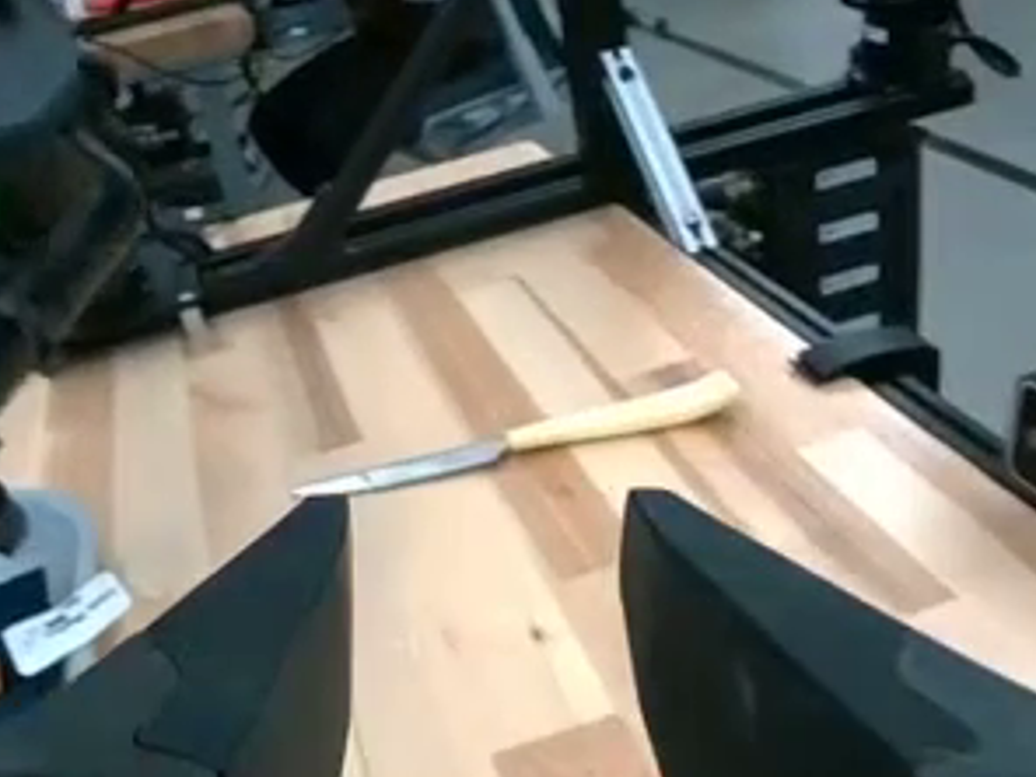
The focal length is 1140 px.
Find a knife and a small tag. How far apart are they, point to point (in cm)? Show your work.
Knife: at (652, 411), depth: about 54.2 cm
Small tag: at (71, 628), depth: about 45.1 cm
Difference across the image: about 26.5 cm
Depth difference = 54.2 - 45.1 = 9.1 cm
Straight-line distance = sqrt(difference across the image^2 + depth difference^2) = sqrt(26.5^2 + 9.1^2) = 28.0 cm
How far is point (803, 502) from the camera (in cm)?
47.2
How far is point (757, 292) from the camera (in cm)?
64.8
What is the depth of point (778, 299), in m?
0.63
